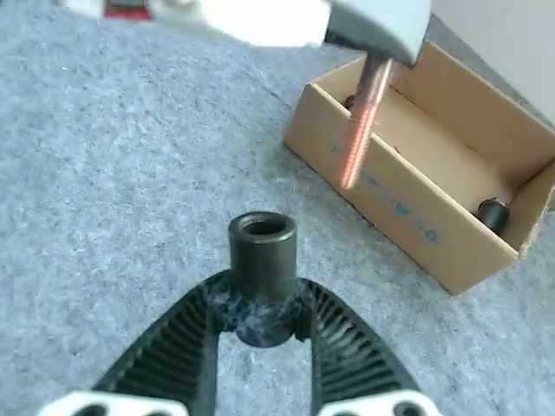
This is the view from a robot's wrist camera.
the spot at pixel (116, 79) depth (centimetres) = 26.3
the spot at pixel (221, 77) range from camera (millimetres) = 298
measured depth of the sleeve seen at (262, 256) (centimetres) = 9.6
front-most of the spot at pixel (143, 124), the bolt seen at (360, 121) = bolt seen at (360, 121)
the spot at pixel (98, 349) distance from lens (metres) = 0.168
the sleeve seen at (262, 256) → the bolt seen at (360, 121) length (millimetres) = 61
